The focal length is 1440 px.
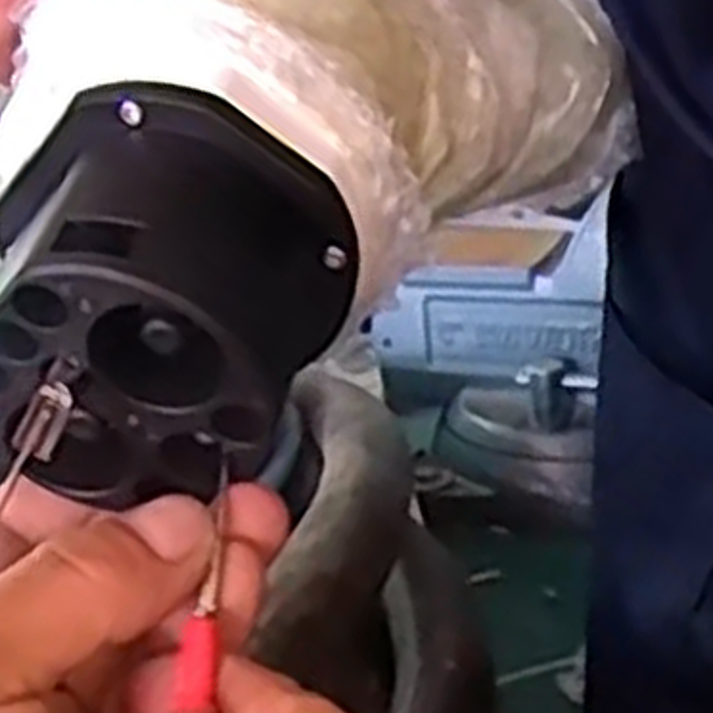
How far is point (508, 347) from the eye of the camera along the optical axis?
786 mm

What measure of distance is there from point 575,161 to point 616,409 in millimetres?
124

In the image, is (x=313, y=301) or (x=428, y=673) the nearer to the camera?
(x=313, y=301)

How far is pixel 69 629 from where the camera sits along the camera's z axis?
23.7cm

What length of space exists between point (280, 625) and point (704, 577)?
140 mm

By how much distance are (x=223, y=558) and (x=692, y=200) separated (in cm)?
20.1

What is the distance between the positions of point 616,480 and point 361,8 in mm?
237

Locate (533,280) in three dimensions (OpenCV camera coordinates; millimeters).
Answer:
(94, -40, 762)

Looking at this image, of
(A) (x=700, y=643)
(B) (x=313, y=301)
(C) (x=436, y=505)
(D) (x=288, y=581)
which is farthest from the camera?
(C) (x=436, y=505)

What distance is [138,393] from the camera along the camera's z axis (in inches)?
10.71

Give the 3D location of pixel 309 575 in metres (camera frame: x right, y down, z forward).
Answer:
(-0.017, 0.078, 0.512)

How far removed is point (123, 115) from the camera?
0.279 metres

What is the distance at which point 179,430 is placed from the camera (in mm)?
272

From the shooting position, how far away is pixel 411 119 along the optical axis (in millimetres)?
327

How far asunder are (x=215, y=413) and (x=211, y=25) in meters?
0.080

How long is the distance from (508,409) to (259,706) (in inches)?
21.84

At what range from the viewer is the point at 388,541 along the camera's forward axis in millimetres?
564

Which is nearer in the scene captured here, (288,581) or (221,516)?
(221,516)

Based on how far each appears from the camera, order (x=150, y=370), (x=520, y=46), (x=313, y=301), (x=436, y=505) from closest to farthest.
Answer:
(x=150, y=370)
(x=313, y=301)
(x=520, y=46)
(x=436, y=505)

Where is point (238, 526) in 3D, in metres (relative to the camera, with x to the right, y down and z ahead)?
(-0.022, 0.032, 0.269)

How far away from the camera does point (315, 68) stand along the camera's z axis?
11.65 inches

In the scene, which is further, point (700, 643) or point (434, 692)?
point (434, 692)

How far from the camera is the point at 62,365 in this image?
262 millimetres
